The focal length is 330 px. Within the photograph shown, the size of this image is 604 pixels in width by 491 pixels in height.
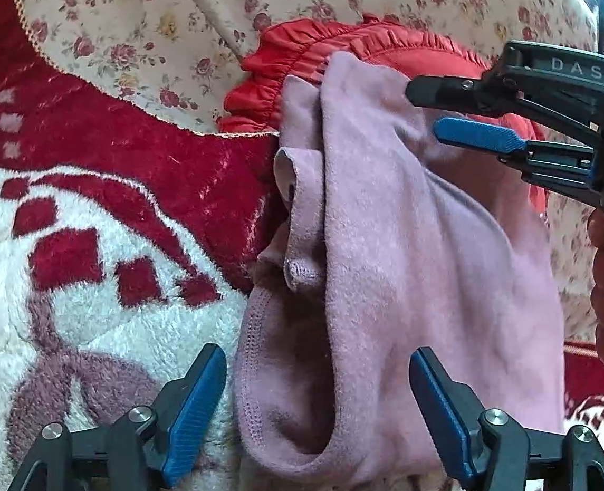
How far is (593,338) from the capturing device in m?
0.537

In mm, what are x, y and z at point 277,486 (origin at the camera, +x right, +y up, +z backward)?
(-9, -80, -86)

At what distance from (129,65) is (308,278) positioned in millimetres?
299

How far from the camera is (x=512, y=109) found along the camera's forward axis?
12.0cm

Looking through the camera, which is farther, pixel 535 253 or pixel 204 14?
pixel 535 253

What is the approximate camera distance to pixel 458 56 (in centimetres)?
24.7

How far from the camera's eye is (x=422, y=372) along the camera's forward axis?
96 millimetres

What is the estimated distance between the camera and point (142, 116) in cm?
19.9

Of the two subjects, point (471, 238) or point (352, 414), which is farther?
point (471, 238)

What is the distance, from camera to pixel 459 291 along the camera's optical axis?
0.643 feet

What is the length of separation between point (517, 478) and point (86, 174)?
0.650 ft

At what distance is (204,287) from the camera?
5.49 inches

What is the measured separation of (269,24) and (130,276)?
0.280 m

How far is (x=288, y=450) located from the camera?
0.085 metres

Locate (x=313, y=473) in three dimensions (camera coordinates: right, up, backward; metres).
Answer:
(0.003, -0.062, -0.072)

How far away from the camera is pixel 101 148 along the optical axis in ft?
0.502

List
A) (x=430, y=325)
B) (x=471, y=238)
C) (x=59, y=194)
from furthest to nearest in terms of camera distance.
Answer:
(x=471, y=238) → (x=430, y=325) → (x=59, y=194)

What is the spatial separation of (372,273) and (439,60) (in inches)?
9.42

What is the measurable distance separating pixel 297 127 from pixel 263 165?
0.122ft

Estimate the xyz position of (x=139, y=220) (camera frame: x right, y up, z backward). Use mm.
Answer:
(-76, 13, -138)

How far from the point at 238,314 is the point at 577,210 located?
0.662 metres

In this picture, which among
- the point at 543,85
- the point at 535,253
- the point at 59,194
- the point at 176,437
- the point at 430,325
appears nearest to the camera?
the point at 176,437

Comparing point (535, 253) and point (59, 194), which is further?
point (535, 253)
